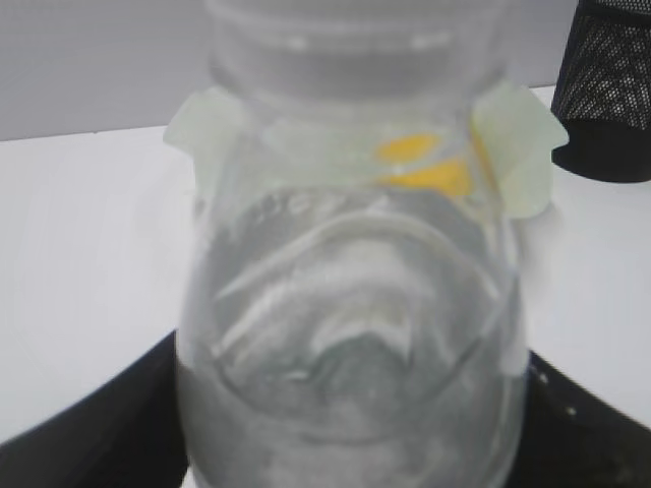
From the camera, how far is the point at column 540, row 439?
83 millimetres.
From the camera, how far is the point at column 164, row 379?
92 millimetres.
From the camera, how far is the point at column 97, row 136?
380 millimetres.
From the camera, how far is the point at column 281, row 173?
316 millimetres.
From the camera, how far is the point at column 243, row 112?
340 millimetres.
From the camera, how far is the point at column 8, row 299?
246 millimetres.
